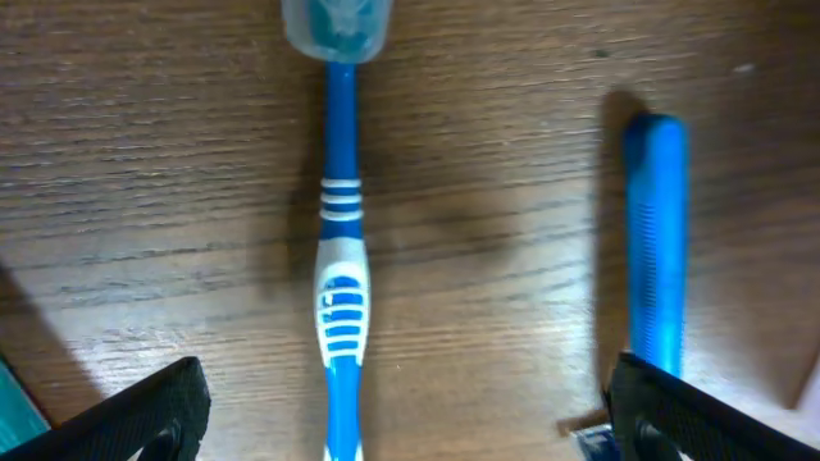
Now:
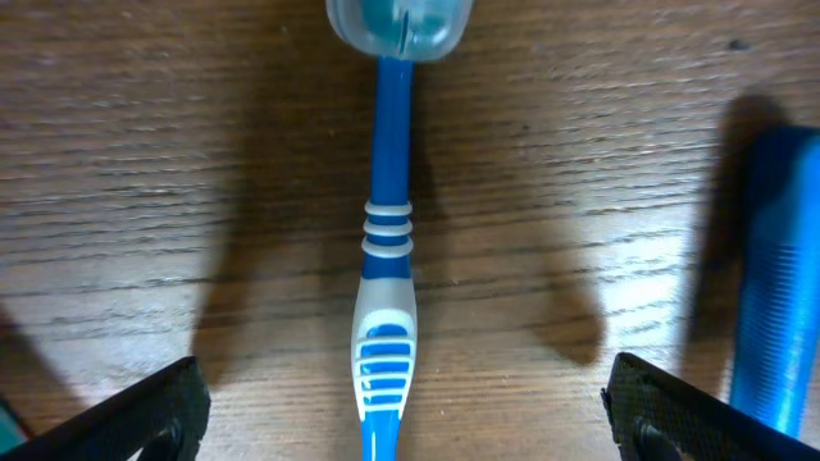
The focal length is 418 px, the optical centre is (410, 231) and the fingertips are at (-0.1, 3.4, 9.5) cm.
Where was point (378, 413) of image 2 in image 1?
[340, 358]
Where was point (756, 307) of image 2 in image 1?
[637, 260]
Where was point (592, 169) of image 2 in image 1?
[503, 151]
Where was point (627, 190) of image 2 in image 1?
[532, 167]
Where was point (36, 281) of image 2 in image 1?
[45, 254]
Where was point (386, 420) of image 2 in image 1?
[347, 365]
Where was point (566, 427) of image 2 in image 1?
[505, 377]
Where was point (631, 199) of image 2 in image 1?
[536, 174]
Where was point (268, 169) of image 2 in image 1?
[243, 154]
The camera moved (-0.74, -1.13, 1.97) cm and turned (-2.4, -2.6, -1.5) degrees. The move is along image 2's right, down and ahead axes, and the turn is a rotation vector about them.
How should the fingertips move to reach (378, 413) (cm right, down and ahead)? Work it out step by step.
In image 1: (340, 358)
Lens distortion: small
Corrected for the turn = (340, 358) rotated by (2.4, 2.6, 1.5) degrees = (357, 337)
Shift in y = 337 - 413 = -76 px
Pixels from centre = 337 - 231 = 106 px
Depth = (focal length · move down - pixels from centre · move ahead) / shift = (418 · (-1.13) - 106 · 1.97) / (-76) = (-472.34 - 208.82) / (-76) = -681.16 / (-76) = 9.0 cm
Right of the camera = (x - centre x) · depth / focal length = (378 - 410) · 9.0 / 418 = -0.7 cm
Down from the camera = (y - centre y) · depth / focal length = (413 - 231) · 9.0 / 418 = 3.9 cm
From the fingertips = (right, down, depth) - fingertips = (-0.7, 3.9, 9.0) - (-0.1, 3.4, 9.5) = (-0.6, 0.5, -0.5) cm
Would closing now pinch that exact spot? yes
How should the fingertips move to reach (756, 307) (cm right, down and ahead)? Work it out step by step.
In image 1: (637, 260)
Lens distortion: small
Corrected for the turn = (637, 260) rotated by (2.4, 2.6, 1.5) degrees = (661, 249)
Shift in x = 661 - 756 = -95 px
Pixels from centre = 661 - 410 = 251 px
Depth = (focal length · move right - pixels from centre · move ahead) / shift = (418 · (-0.74) - 251 · 1.97) / (-95) = (-309.32 - 494.47) / (-95) = -803.79 / (-95) = 8.5 cm
Right of the camera = (x - centre x) · depth / focal length = (756 - 410) · 8.5 / 418 = 7.0 cm
Down from the camera = (y - centre y) · depth / focal length = (307 - 231) · 8.5 / 418 = 1.5 cm
From the fingertips = (right, down, depth) - fingertips = (7.0, 1.5, 8.5) - (-0.1, 3.4, 9.5) = (7.1, -1.9, -1.0) cm
Would closing now pinch that exact spot? no
